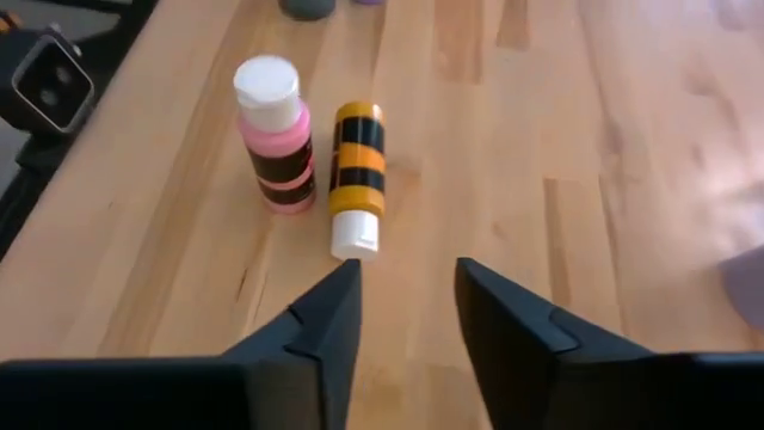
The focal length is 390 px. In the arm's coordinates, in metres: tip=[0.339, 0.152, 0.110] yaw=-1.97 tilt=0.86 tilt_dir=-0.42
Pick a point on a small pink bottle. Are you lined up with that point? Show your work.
Small pink bottle: at (275, 114)
Spot straight below the gripper: (392, 348)
Gap right in the image ≈ -0.057 m
Gap up in the image ≈ 0.083 m
Image right, in the arm's axes = (cos(yaw), sin(yaw)) = (cos(-1.97), sin(-1.97)) = (-0.389, -0.921)
Image up, in the arm's axes = (-sin(yaw), cos(yaw)) = (0.921, -0.389)
Move = gap right × image right + gap up × image up = -0.057 × (-0.389, -0.921) + 0.083 × (0.921, -0.389) = (0.099, 0.020) m
Goal = tip + move = (0.339, 0.152) + (0.099, 0.020) = (0.438, 0.172) m
Distance to move = √(0.099² + 0.020²) = 0.101 m
Lined up (within 0.02 m)? 0.101 ≥ 0.02, so no
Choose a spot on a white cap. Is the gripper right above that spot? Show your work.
White cap: at (266, 79)
Spot straight below the gripper: (392, 348)
Gap right in the image ≈ -0.059 m
Gap up in the image ≈ 0.092 m
Image right, in the arm's axes = (cos(yaw), sin(yaw)) = (cos(-1.97), sin(-1.97)) = (-0.389, -0.921)
Image up, in the arm's axes = (-sin(yaw), cos(yaw)) = (0.921, -0.389)
Move = gap right × image right + gap up × image up = -0.059 × (-0.389, -0.921) + 0.092 × (0.921, -0.389) = (0.108, 0.019) m
Goal = tip + move = (0.339, 0.152) + (0.108, 0.019) = (0.447, 0.171) m
Distance to move = √(0.108² + 0.019²) = 0.110 m
Lined up (within 0.02 m)? 0.110 ≥ 0.02, so no
